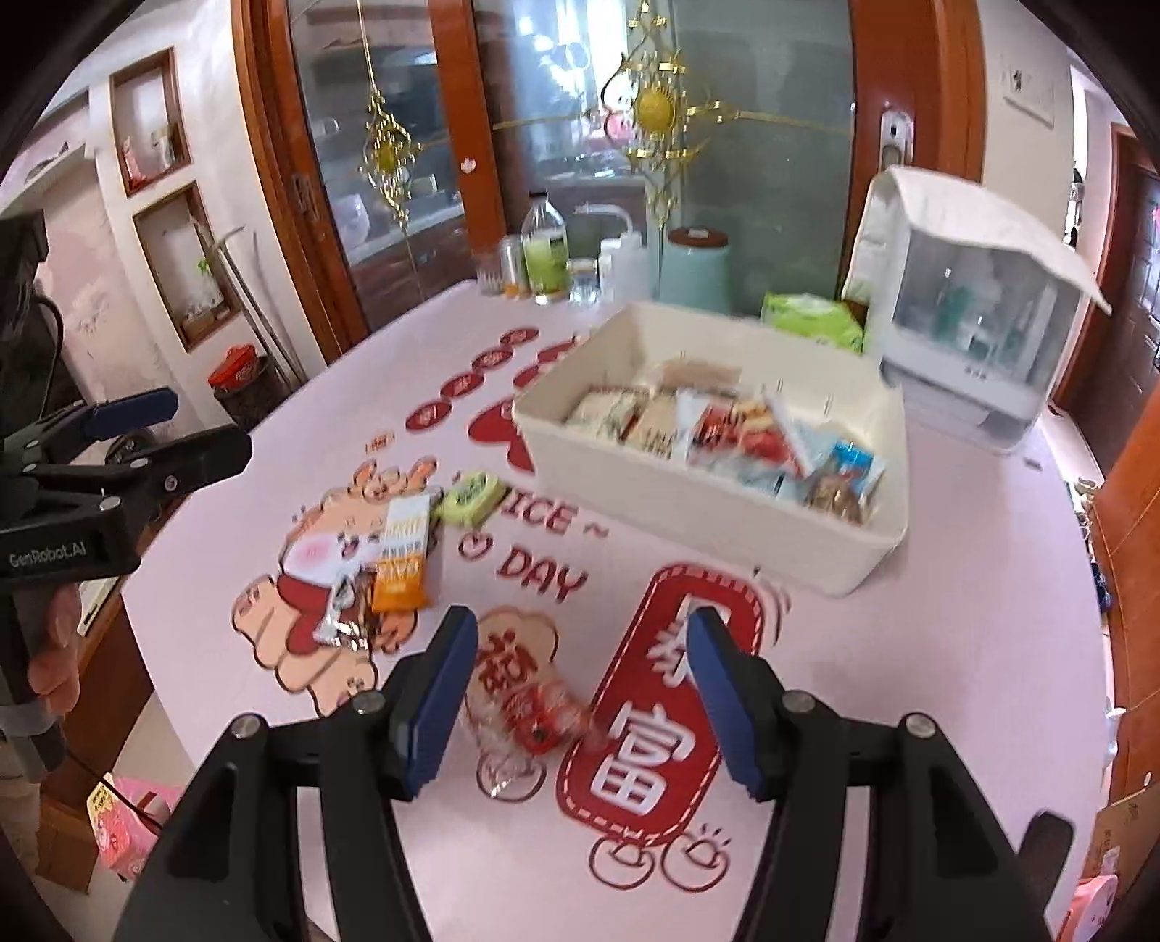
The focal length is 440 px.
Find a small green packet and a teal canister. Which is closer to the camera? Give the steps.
Small green packet: pixel (472, 497), depth: about 38.2 cm
Teal canister: pixel (697, 269), depth: about 52.2 cm
Comparison: 38.2 < 52.2
Closer to the camera: small green packet
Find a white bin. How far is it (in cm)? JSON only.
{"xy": [726, 515], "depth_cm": 29.6}
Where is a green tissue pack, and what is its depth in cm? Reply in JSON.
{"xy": [813, 319], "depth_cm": 47.7}
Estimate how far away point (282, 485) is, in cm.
44.8
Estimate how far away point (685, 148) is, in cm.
48.8
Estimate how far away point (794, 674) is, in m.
0.265
